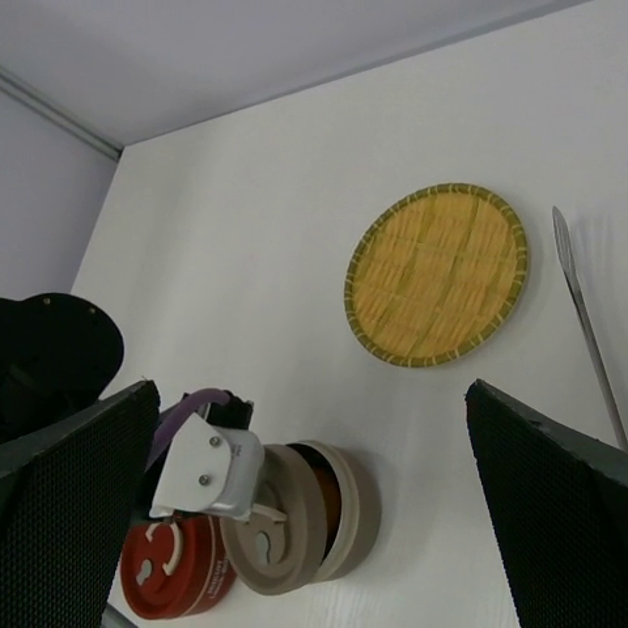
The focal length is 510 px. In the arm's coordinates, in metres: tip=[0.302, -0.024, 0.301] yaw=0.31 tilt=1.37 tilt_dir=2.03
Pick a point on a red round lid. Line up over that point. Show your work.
Red round lid: pixel (174, 569)
Spot straight below the gripper: (550, 492)
Error right in the picture ≈ -0.332 m
Error up in the picture ≈ -0.051 m
Picture right, in the arm's axes = (cos(yaw), sin(yaw)) = (cos(0.31), sin(0.31)) = (0.952, 0.305)
Picture up, in the arm's axes = (-sin(yaw), cos(yaw)) = (-0.305, 0.952)
Move = error right × picture right + error up × picture up = -0.332 × (0.952, 0.305) + (-0.051) × (-0.305, 0.952) = (-0.301, -0.150) m
Goal = tip + move = (0.302, -0.024) + (-0.301, -0.150) = (0.001, -0.174) m
Length of the move = √((-0.301)² + (-0.150)²) = 0.336 m
Lined up already (within 0.02 m)? 0.336 ≥ 0.02, so no
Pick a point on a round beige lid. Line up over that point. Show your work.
Round beige lid: pixel (276, 552)
Spot straight below the gripper: (550, 492)
Error right in the picture ≈ -0.194 m
Error up in the picture ≈ -0.038 m
Picture right, in the arm's axes = (cos(yaw), sin(yaw)) = (cos(0.31), sin(0.31)) = (0.952, 0.305)
Picture up, in the arm's axes = (-sin(yaw), cos(yaw)) = (-0.305, 0.952)
Move = error right × picture right + error up × picture up = -0.194 × (0.952, 0.305) + (-0.038) × (-0.305, 0.952) = (-0.173, -0.095) m
Goal = tip + move = (0.302, -0.024) + (-0.173, -0.095) = (0.129, -0.119) m
Length of the move = √((-0.173)² + (-0.095)²) = 0.197 m
Lined up already (within 0.02 m)? 0.197 ≥ 0.02, so no
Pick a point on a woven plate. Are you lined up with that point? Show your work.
Woven plate: pixel (436, 271)
Spot straight below the gripper: (550, 492)
Error right in the picture ≈ -0.063 m
Error up in the picture ≈ 0.199 m
Picture right, in the arm's axes = (cos(yaw), sin(yaw)) = (cos(0.31), sin(0.31)) = (0.952, 0.305)
Picture up, in the arm's axes = (-sin(yaw), cos(yaw)) = (-0.305, 0.952)
Move = error right × picture right + error up × picture up = -0.063 × (0.952, 0.305) + 0.199 × (-0.305, 0.952) = (-0.121, 0.170) m
Goal = tip + move = (0.302, -0.024) + (-0.121, 0.170) = (0.181, 0.146) m
Length of the move = √((-0.121)² + 0.170²) = 0.209 m
Lined up (within 0.02 m)? 0.209 ≥ 0.02, so no
